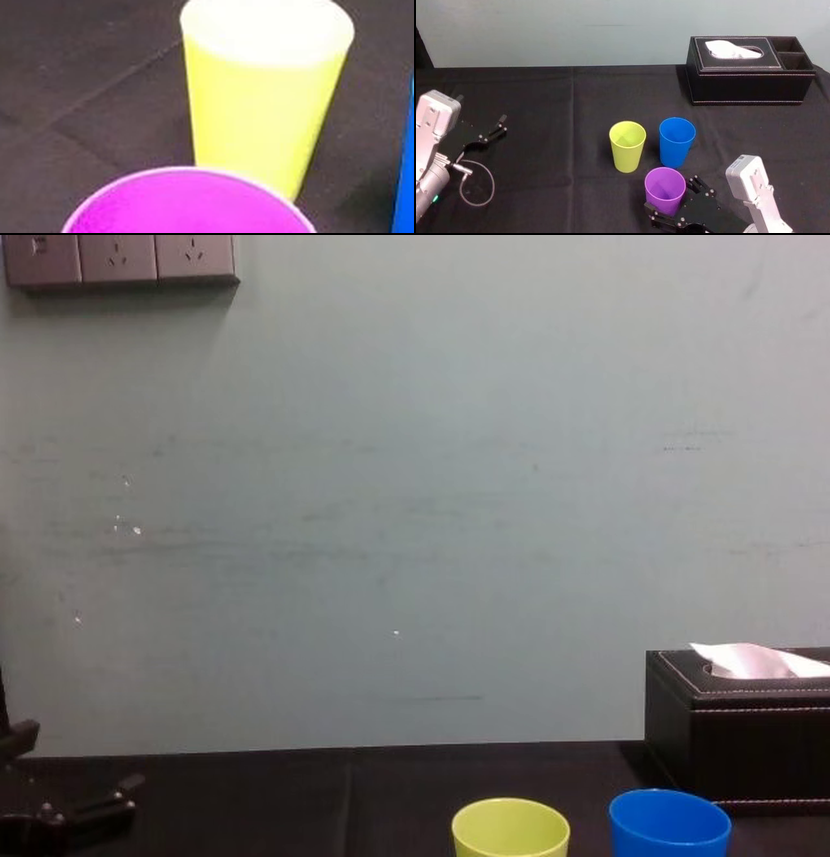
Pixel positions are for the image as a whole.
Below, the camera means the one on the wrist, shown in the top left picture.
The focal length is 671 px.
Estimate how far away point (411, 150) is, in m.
0.21
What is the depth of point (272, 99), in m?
0.23
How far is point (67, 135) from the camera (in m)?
0.32
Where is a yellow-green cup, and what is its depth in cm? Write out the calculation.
Location: (263, 80)
Edges: (183, 55), (327, 106)
Apparent span = sqrt((327 - 183)^2 + (106 - 55)^2) = 153 px
Real span ≈ 5.5 cm
Distance from the camera = focal length * real span / apparent span = 671 * 5.5 / 153 = 24.1 cm
